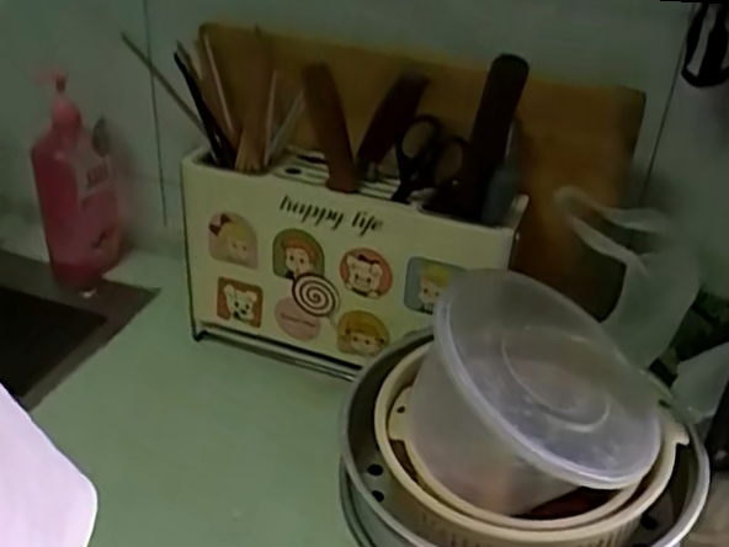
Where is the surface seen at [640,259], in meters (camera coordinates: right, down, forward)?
(0.246, -0.013, 0.681)

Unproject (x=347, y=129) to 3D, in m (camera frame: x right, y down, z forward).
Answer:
(-0.016, -0.135, 0.722)

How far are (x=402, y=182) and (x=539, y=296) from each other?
21.4 cm

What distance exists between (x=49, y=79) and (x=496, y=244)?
0.576m

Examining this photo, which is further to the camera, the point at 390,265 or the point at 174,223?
the point at 174,223

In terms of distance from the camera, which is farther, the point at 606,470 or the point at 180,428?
the point at 180,428

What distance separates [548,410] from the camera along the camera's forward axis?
479 mm

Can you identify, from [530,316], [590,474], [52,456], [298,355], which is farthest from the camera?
[298,355]

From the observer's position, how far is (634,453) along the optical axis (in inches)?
18.66

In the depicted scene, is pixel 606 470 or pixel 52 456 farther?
pixel 606 470

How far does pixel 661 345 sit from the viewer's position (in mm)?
692

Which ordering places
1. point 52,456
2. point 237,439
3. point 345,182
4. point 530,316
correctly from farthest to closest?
point 237,439 > point 345,182 > point 530,316 > point 52,456

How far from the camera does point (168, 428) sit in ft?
3.390

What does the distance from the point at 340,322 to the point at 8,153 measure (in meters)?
0.572

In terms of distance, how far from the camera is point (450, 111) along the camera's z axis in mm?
689

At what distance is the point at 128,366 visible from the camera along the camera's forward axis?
1041mm

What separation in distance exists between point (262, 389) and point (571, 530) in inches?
21.02

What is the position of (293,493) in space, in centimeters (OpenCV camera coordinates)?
(-8.8, 27.2, 94.7)

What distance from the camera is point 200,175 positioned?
0.766m

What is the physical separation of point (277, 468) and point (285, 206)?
0.377 m

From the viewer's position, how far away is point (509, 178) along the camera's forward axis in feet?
2.038

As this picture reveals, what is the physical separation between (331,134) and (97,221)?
15.60 inches

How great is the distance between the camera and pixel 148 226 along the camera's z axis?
103.8 cm
